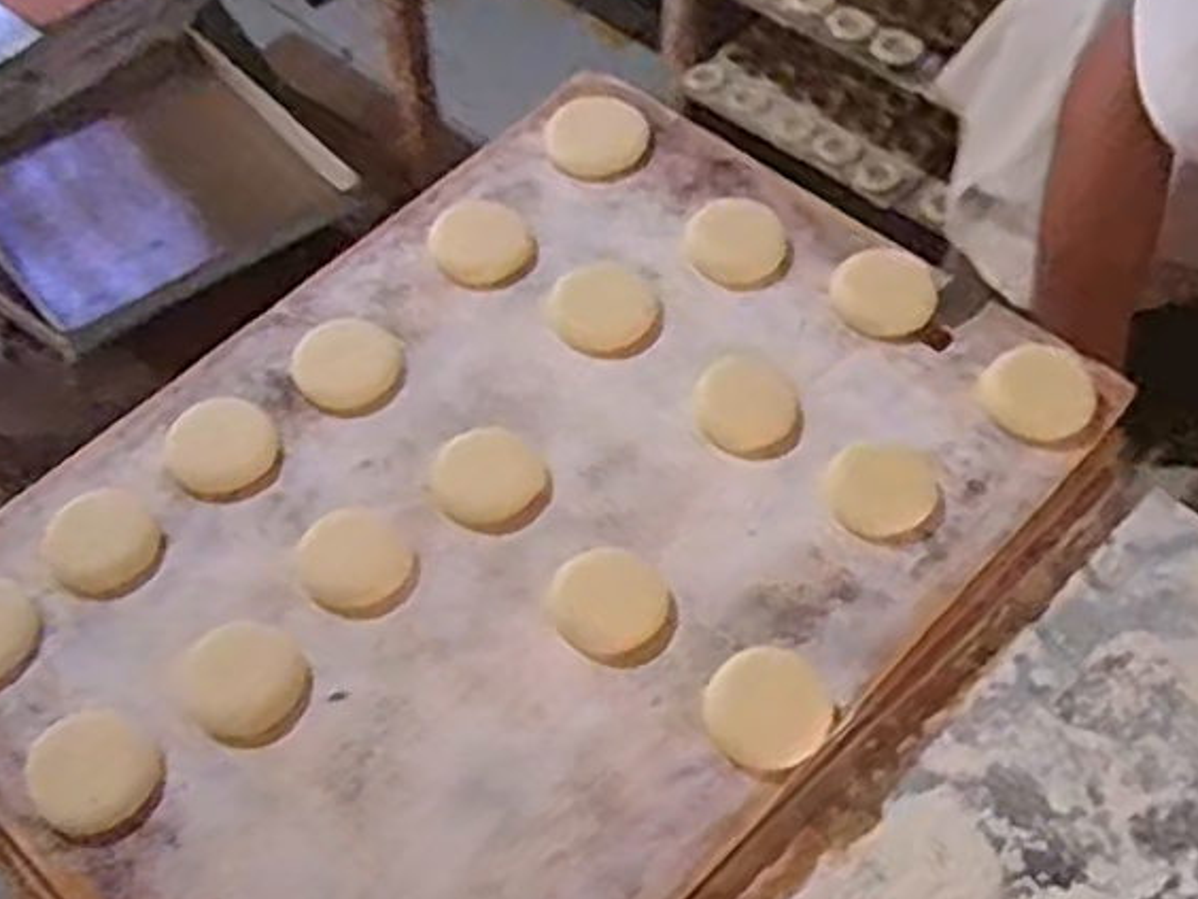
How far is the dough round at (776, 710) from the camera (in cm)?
60.6
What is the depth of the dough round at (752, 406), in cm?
70.1
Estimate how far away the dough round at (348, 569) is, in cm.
65.4
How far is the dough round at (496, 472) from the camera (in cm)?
68.3
